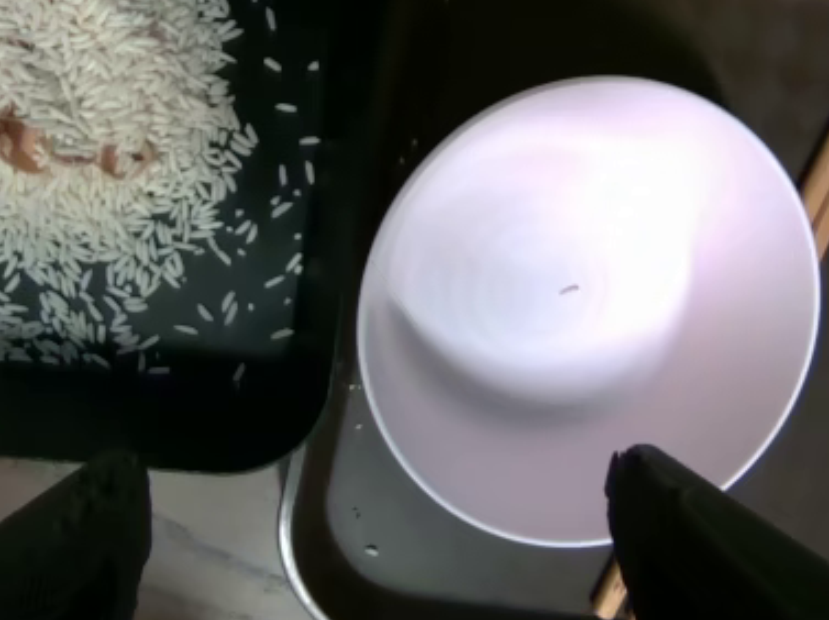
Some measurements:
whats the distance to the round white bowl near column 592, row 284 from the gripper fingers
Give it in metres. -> Roughly 0.144 m.
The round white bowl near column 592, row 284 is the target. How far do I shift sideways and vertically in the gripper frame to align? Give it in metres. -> Right 0.068 m / down 0.040 m.
